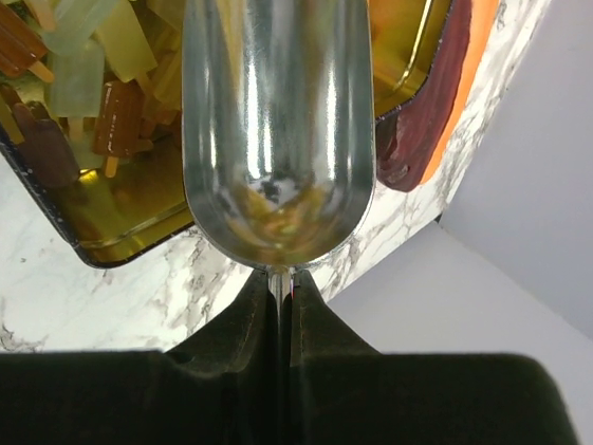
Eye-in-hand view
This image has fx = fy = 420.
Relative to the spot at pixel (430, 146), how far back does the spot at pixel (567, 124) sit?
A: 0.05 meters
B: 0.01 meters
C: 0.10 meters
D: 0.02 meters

C

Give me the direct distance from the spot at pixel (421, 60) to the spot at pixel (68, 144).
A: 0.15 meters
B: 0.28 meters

A

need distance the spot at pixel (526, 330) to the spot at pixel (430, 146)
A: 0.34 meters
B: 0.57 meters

A

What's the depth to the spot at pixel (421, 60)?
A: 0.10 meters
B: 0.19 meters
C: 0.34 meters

B

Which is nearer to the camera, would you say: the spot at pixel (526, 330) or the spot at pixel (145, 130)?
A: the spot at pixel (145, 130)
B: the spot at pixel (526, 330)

A

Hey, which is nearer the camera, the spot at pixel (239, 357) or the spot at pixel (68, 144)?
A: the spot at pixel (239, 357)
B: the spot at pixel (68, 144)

A

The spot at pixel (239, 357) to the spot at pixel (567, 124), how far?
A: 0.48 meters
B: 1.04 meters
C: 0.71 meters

A

